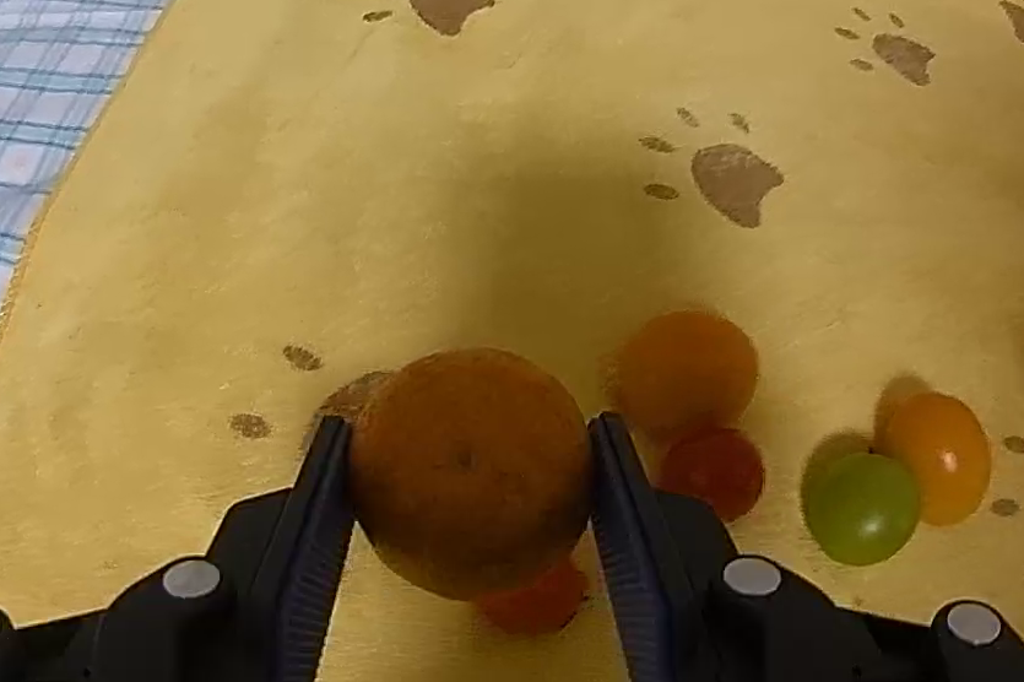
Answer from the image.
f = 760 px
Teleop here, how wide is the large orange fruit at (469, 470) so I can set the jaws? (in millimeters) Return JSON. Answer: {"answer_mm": 35}
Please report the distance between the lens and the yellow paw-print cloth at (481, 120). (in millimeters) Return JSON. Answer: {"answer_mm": 290}
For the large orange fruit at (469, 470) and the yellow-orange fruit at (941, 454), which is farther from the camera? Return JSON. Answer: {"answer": "yellow-orange fruit"}
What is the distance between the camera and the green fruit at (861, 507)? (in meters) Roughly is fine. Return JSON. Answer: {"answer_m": 0.18}
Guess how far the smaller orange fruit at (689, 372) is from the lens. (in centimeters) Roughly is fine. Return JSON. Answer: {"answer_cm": 20}
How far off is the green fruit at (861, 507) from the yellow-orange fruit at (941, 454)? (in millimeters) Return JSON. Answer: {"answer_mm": 35}
